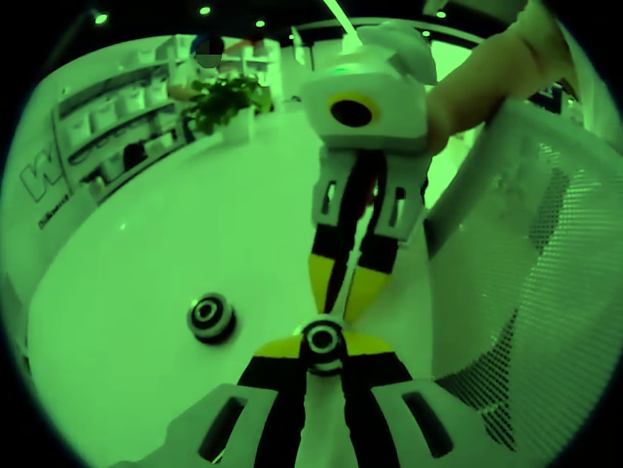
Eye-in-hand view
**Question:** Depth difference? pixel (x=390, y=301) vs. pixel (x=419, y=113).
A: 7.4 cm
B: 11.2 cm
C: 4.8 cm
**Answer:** A

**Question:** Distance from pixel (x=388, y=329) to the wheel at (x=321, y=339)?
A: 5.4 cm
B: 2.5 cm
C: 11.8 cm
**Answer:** A

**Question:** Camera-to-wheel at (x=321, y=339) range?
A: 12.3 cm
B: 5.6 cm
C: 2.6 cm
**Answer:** A

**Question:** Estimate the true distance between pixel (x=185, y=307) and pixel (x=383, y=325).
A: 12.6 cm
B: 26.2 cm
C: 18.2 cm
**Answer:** C

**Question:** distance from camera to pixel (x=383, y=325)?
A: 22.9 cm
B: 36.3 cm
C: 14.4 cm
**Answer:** C

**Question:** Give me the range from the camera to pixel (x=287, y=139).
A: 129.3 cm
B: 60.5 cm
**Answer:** B

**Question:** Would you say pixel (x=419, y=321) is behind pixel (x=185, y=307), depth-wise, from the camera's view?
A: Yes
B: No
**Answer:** B

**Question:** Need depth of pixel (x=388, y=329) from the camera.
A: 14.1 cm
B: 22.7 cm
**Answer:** A

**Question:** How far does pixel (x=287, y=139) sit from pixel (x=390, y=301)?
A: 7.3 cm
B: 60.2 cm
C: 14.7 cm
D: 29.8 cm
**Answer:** B

